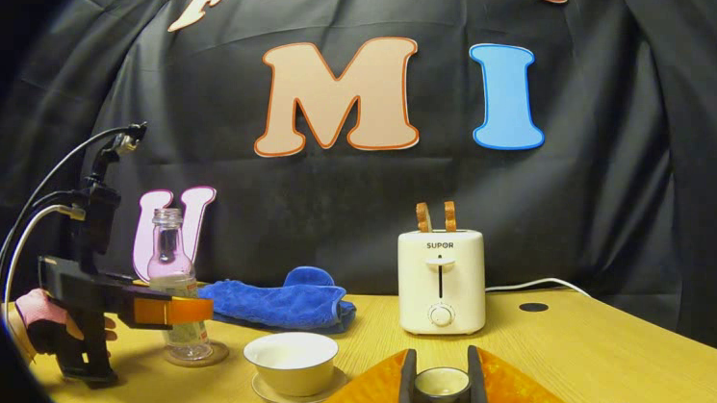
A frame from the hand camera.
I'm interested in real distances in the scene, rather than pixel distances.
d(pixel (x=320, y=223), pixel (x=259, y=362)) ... 19 inches
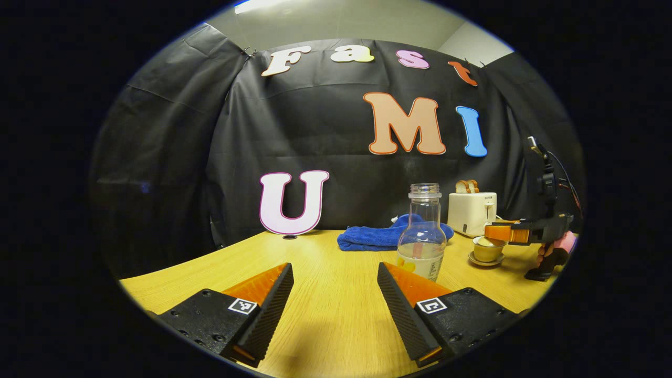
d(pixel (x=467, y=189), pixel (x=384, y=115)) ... 19 inches
